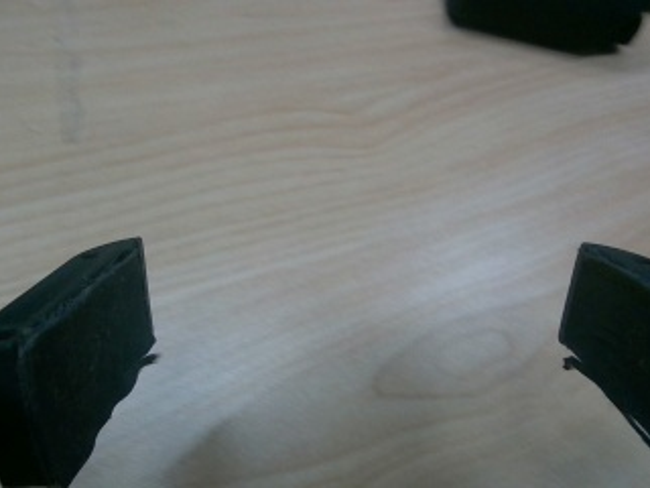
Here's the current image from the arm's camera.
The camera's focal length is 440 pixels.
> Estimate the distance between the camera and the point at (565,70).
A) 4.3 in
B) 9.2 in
B) 9.2 in
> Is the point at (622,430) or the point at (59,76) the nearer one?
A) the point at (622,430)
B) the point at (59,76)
A) the point at (622,430)
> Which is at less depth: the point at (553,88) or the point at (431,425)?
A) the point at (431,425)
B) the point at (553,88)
A) the point at (431,425)
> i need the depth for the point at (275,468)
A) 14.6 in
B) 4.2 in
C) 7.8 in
B) 4.2 in
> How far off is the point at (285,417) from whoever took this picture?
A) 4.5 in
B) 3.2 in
A) 4.5 in
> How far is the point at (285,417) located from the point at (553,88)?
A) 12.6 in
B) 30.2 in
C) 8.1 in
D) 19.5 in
C) 8.1 in
